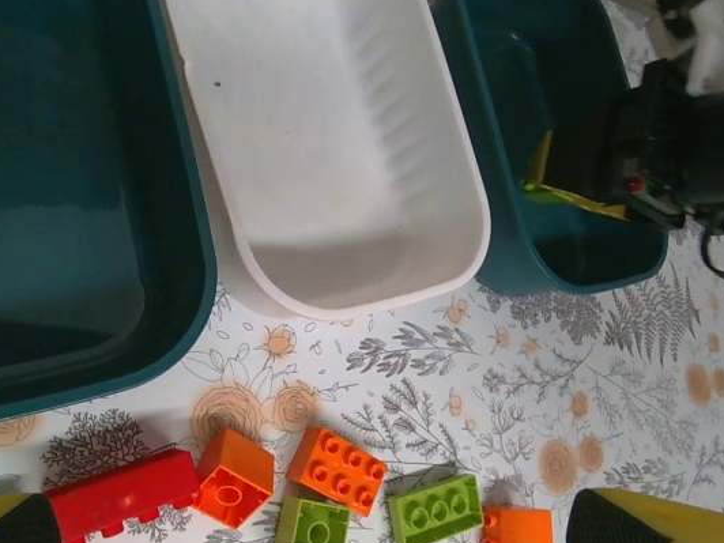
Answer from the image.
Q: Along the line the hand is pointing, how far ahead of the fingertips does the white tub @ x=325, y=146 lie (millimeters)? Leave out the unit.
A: 287
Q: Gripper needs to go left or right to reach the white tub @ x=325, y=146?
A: right
